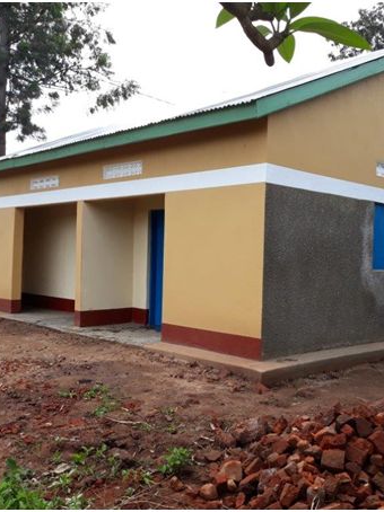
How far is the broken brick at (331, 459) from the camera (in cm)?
402.0
